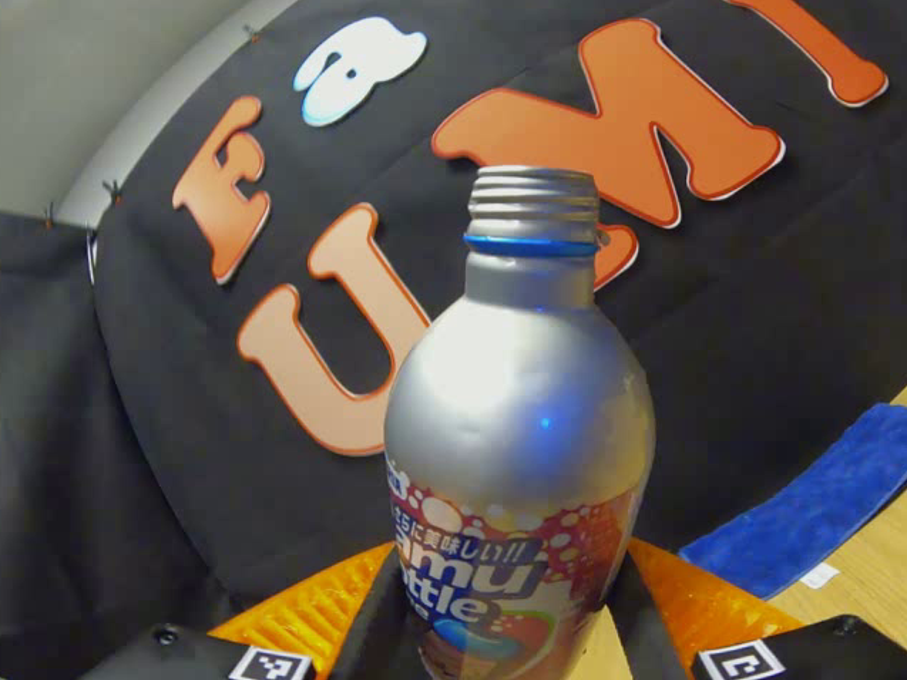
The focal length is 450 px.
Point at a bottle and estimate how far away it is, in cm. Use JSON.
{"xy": [518, 426], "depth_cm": 8.0}
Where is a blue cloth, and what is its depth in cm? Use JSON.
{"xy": [783, 535], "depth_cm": 33.2}
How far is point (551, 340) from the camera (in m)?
0.09
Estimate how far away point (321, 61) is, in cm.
55.6
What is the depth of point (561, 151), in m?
0.48
